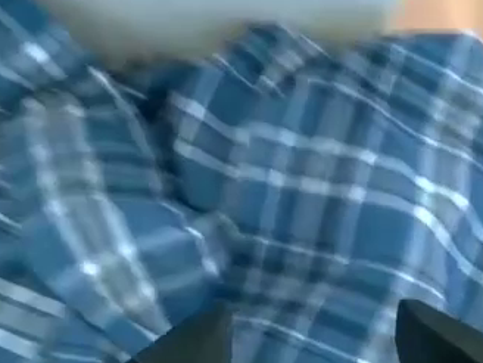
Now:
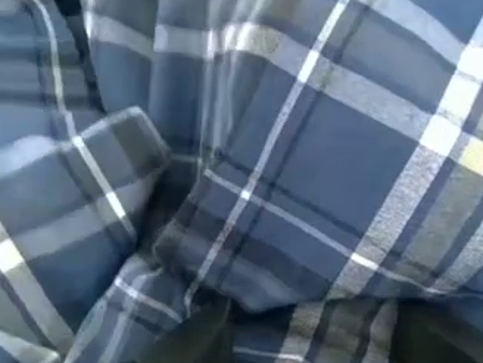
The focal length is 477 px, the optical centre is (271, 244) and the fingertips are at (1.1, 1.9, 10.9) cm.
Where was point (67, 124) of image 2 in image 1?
[182, 219]
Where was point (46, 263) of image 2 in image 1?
[171, 294]
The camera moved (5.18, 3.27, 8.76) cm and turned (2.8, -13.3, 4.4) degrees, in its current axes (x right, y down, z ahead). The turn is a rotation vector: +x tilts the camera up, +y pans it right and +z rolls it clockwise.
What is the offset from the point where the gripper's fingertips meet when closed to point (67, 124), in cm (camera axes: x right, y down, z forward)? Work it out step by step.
Match in image 1: (182, 219)
Lens distortion: small
Corrected for the turn = (182, 219) rotated by (-2.8, 13.3, -4.4) degrees = (293, 245)
Parallax in x = 293 - 67 = 226 px
Pixels from centre = 293 - 271 = 22 px
Depth = (focal length × move right - pixels from centre × move ahead) / parallax = (477 × 5.18 - 22 × 8.76) / 226 = (2470.86 - 192.72) / 226 = 2278.14 / 226 = 10.1 cm
Right of the camera = (x - centre x) × depth / focal length = (67 - 271) × 10.1 / 477 = -4.3 cm
Down from the camera = (y - centre y) × depth / focal length = (124 - 244) × 10.1 / 477 = -2.5 cm
From the fingertips = (right, down, depth) - fingertips = (-4.3, -2.5, 10.1) - (1.1, 1.9, 10.9) = (-5.4, -4.4, -0.8) cm
Would closing now pinch that exact spot? no
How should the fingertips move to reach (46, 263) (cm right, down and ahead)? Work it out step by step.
Match in image 1: (171, 294)
Lens distortion: small
Corrected for the turn = (171, 294) rotated by (-2.8, 13.3, -4.4) degrees = (288, 320)
Parallax in x = 288 - 46 = 242 px
Pixels from centre = 288 - 271 = 17 px
Depth = (focal length × move right - pixels from centre × move ahead) / parallax = (477 × 5.18 - 17 × 8.76) / 242 = (2470.86 - 148.92) / 242 = 2321.94 / 242 = 9.6 cm
Right of the camera = (x - centre x) × depth / focal length = (46 - 271) × 9.6 / 477 = -4.5 cm
Down from the camera = (y - centre y) × depth / focal length = (263 - 244) × 9.6 / 477 = 0.4 cm
From the fingertips = (right, down, depth) - fingertips = (-4.5, 0.4, 9.6) - (1.1, 1.9, 10.9) = (-5.6, -1.5, -1.3) cm
Would closing now pinch that exact spot? no
